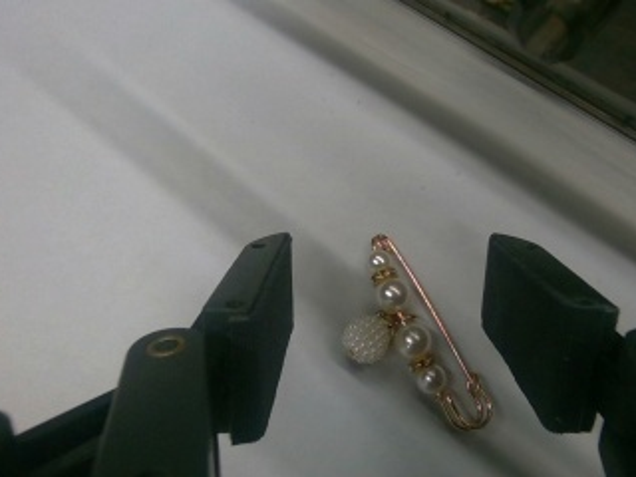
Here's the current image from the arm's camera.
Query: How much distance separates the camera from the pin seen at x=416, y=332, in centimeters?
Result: From where the picture was taken, the pin seen at x=416, y=332 is about 11.1 centimeters away.
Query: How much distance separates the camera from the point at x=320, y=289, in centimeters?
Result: From where the picture was taken, the point at x=320, y=289 is about 12.3 centimeters away.
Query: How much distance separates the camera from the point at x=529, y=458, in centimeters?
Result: From where the picture was taken, the point at x=529, y=458 is about 10.4 centimeters away.
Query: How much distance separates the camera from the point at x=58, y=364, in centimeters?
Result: From where the picture was taken, the point at x=58, y=364 is about 11.9 centimeters away.
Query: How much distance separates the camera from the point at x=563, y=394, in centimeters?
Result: From where the picture was taken, the point at x=563, y=394 is about 6.8 centimeters away.
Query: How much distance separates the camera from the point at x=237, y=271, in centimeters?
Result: From where the picture was taken, the point at x=237, y=271 is about 8.1 centimeters away.
